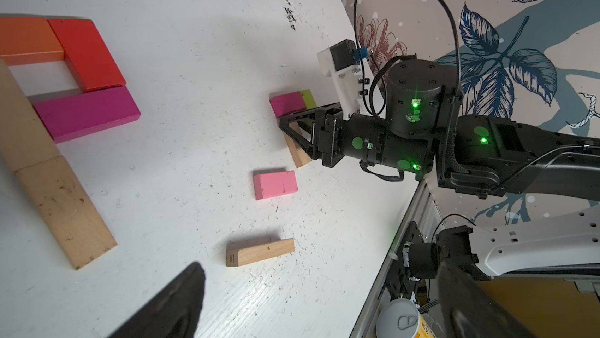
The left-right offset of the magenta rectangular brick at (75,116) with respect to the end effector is 19 centimeters to the left.
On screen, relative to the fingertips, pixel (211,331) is lower.
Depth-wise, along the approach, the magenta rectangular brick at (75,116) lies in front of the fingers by 11 centimeters.
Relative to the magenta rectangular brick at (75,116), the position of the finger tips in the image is lower.
